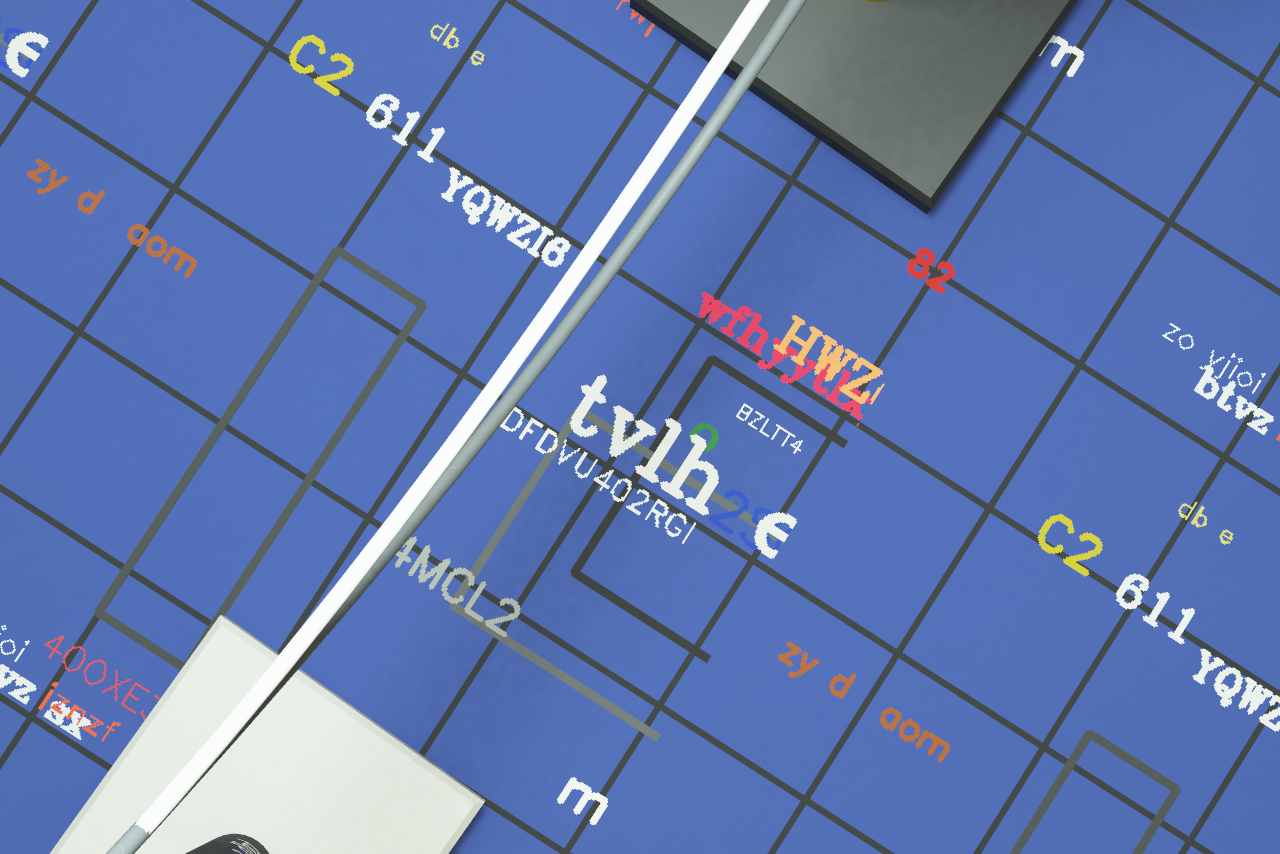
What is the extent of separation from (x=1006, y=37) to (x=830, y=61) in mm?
52

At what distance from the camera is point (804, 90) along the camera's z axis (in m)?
0.852

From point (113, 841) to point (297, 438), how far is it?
0.126 metres

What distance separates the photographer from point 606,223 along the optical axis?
57.5cm

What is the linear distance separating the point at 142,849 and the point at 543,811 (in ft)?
0.376

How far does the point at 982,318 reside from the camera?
0.863m

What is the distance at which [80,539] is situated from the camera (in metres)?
0.851

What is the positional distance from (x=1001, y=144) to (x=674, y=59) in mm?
100

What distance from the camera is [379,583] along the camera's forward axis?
2.797 feet

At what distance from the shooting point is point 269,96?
33.98 inches

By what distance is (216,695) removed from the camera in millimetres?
834

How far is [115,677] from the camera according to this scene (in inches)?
33.40

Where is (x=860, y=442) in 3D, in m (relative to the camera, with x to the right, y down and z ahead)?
(0.065, 0.005, 0.859)

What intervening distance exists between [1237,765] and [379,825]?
0.818 ft

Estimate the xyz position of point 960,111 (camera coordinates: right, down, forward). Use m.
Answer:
(0.093, -0.092, 0.853)

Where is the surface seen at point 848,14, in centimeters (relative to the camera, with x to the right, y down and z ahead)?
(6.1, -12.0, 85.4)

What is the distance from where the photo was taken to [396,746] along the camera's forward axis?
2.737ft

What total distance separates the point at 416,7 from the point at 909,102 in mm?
148
